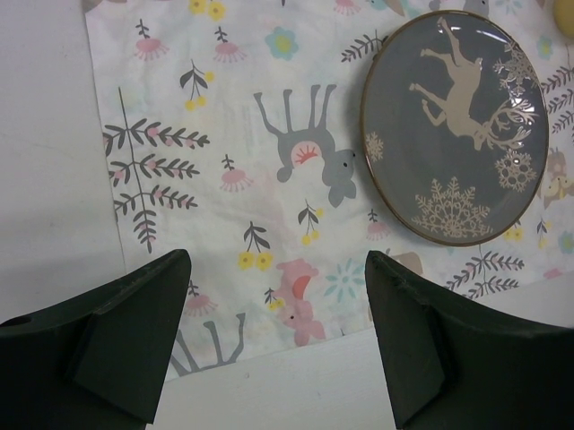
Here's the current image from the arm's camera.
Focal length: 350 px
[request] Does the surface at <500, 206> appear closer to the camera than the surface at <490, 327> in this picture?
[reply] no
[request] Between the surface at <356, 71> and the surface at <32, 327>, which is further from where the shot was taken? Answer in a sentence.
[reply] Seen from the camera, of the surface at <32, 327> and the surface at <356, 71> the further one is the surface at <356, 71>.
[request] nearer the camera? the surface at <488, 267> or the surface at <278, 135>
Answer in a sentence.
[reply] Of the surface at <488, 267> and the surface at <278, 135>, the one in front from the camera's view is the surface at <278, 135>.
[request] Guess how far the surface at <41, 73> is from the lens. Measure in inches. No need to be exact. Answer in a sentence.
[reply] The z-distance from the camera to the surface at <41, 73> is 9 in.
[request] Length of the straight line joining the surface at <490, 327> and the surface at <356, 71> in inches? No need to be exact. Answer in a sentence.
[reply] Measured point to point, the surface at <490, 327> and the surface at <356, 71> are 11 in apart.
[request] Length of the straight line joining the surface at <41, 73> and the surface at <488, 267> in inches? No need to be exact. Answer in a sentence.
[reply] The actual distance between the surface at <41, 73> and the surface at <488, 267> is close to 16 in.
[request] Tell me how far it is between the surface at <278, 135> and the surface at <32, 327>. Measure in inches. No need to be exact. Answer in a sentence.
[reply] The segment joining the surface at <278, 135> and the surface at <32, 327> has a length of 9 in.
